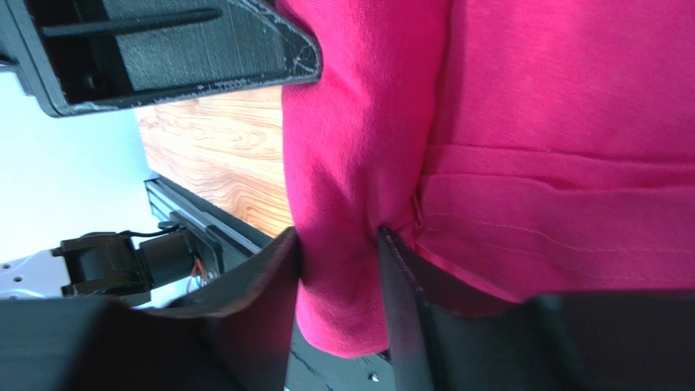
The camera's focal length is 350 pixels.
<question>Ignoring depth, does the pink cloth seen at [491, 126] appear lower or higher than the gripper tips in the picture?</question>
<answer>higher</answer>
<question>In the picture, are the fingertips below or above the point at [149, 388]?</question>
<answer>above</answer>
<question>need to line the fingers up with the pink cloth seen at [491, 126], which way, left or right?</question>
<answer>right</answer>
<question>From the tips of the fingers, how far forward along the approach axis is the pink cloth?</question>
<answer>1.0 cm</answer>
